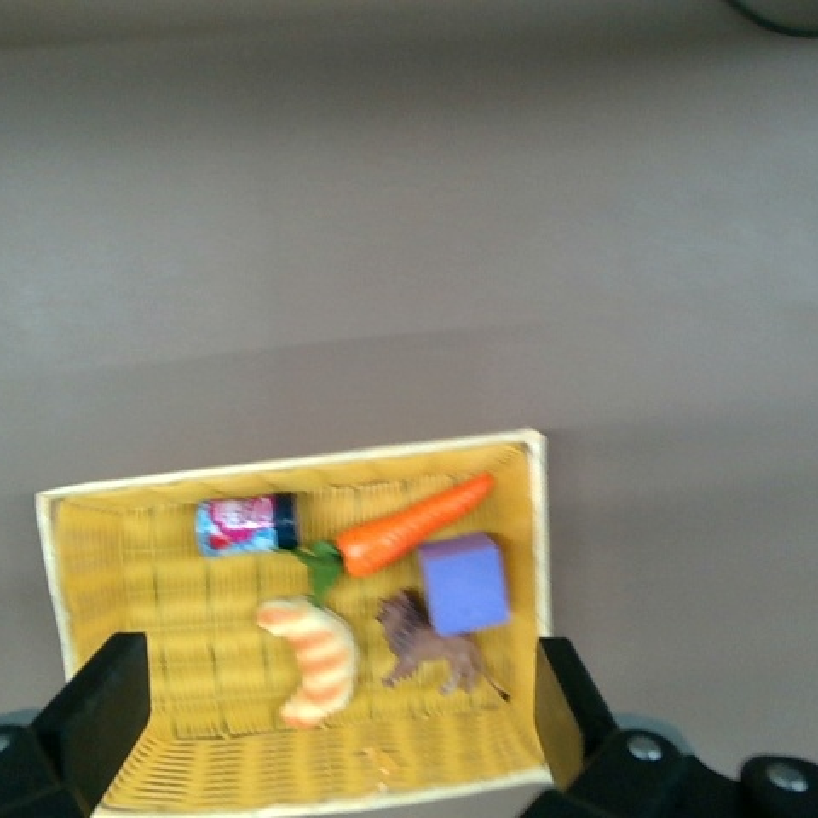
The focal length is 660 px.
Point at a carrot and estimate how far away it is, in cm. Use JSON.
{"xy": [372, 546], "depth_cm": 53.8}
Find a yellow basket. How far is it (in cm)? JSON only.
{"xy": [215, 750], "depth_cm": 57.8}
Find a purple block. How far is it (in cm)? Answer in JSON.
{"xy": [462, 570], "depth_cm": 52.2}
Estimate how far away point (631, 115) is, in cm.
55.6
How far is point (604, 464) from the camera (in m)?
0.581
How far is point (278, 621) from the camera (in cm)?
55.0
